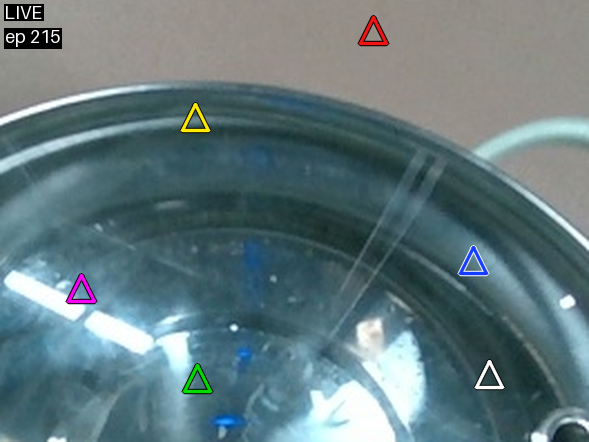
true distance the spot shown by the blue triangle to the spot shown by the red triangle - 15.3cm
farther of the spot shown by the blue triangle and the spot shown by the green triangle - The spot shown by the green triangle
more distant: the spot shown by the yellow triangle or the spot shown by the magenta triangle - The spot shown by the magenta triangle
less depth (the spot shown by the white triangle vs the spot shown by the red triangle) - The spot shown by the white triangle
